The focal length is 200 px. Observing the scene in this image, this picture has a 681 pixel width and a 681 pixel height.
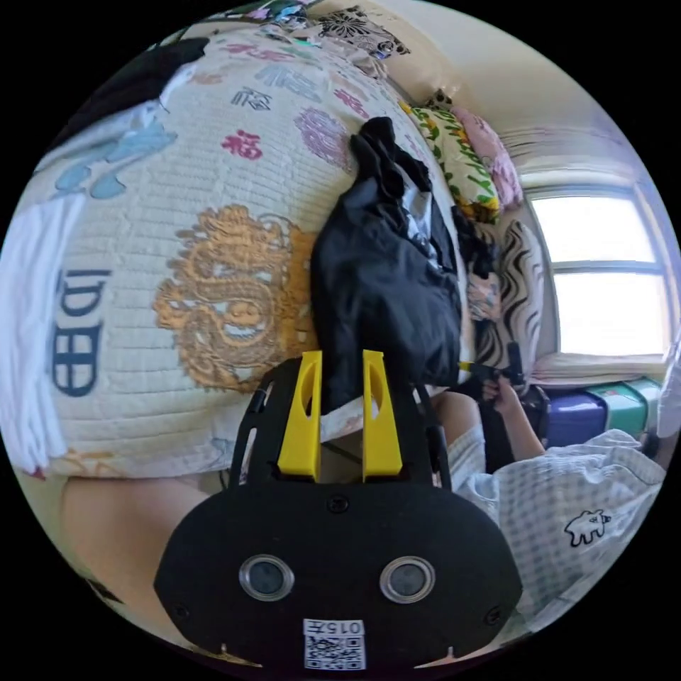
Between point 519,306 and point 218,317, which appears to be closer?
point 218,317

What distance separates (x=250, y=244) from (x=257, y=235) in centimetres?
1.3

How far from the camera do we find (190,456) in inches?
5.21

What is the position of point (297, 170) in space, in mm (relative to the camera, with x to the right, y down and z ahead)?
(-61, -227, 193)

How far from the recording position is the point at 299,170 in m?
0.195

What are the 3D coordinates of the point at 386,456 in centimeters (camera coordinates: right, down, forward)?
(1.5, 3.8, 6.4)

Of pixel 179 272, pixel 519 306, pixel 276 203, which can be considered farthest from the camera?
pixel 519 306

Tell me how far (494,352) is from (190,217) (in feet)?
4.020

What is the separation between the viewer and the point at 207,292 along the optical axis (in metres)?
0.146

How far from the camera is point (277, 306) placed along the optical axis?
19.6 centimetres

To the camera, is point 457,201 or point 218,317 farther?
point 457,201

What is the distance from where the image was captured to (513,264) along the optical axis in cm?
90.3

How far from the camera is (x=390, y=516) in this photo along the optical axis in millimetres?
42

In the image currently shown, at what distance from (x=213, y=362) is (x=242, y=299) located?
6.4 centimetres

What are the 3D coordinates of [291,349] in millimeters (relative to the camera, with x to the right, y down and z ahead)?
(-56, 2, 204)

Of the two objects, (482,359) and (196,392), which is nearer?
(196,392)

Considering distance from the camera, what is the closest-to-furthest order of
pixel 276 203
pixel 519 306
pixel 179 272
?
pixel 179 272
pixel 276 203
pixel 519 306

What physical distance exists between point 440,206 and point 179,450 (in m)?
0.954

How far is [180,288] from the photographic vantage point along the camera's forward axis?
12.8 cm

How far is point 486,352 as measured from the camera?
3.072 feet

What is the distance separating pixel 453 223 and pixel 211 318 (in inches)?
41.73

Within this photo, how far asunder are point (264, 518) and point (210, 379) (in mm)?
136

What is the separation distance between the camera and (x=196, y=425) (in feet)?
0.432
